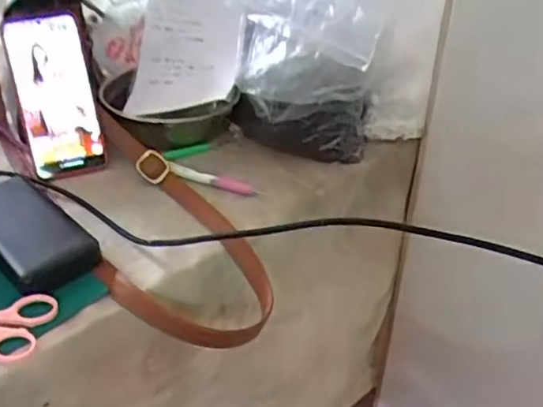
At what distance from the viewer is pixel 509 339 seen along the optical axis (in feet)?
2.37

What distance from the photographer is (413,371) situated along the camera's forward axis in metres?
0.89

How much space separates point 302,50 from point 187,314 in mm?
286

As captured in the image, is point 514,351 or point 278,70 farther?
point 514,351

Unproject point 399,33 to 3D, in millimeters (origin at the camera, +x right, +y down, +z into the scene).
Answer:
(129, -171, 615)

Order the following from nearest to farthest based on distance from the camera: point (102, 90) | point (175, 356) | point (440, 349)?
1. point (175, 356)
2. point (102, 90)
3. point (440, 349)

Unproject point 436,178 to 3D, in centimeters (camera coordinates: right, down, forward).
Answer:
(17.5, -2.6, 65.1)

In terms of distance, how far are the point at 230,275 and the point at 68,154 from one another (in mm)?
229

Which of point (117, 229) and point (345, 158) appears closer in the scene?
point (117, 229)

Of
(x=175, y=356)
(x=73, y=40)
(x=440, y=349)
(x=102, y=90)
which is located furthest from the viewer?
(x=440, y=349)

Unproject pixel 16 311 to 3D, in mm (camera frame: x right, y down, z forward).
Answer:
(-199, 84, 473)

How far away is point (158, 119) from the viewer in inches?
25.12

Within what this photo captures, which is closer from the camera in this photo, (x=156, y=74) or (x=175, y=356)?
(x=175, y=356)

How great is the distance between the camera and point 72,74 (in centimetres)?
62.4

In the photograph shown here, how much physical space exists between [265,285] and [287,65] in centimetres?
23.6

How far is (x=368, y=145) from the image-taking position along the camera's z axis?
693mm

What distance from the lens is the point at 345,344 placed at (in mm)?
811

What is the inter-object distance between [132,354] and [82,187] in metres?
0.20

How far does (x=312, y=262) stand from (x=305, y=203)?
0.294ft

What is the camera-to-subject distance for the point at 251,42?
67.0 cm

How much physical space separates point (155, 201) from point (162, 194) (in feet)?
0.04

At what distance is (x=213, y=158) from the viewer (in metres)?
0.65

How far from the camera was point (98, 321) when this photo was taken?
0.47 m
